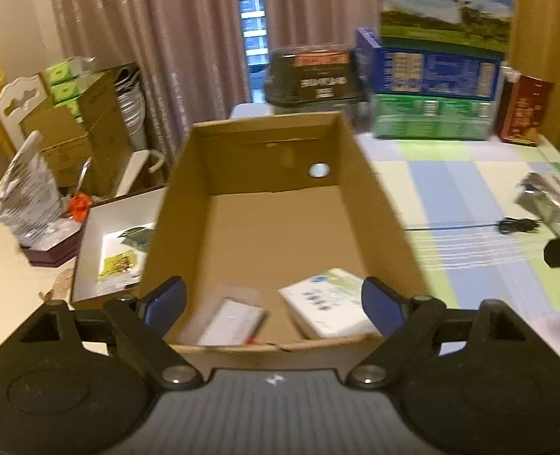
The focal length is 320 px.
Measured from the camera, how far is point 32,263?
2.574 ft

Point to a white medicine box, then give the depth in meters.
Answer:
(327, 302), 0.283 meters

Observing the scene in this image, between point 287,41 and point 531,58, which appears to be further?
point 287,41

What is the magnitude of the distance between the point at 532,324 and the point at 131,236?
2.994ft

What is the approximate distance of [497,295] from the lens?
33.3 cm

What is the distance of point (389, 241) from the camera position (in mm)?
287

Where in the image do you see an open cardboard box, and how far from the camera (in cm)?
(382, 204), 30.0 cm

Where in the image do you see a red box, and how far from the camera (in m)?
[525,109], 0.507 m

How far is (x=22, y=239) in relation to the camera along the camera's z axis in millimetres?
760

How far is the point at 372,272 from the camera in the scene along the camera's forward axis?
351 mm

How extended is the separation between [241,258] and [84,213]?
718mm

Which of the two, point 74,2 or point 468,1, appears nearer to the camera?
point 468,1

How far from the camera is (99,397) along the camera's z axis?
1.96 inches

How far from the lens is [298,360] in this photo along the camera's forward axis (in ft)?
0.639

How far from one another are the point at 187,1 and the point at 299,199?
1332 mm

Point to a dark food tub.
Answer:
[316, 76]

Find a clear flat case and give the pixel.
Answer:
(234,320)

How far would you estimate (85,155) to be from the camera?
93.5cm

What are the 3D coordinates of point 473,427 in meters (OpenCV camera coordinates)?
(0.034, 0.036, 0.042)

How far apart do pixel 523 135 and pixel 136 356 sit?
2.582 ft

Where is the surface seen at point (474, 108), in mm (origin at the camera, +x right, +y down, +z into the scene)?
(399, -234, 542)

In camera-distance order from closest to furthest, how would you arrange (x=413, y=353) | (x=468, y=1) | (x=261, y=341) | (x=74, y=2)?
(x=413, y=353) → (x=261, y=341) → (x=468, y=1) → (x=74, y=2)
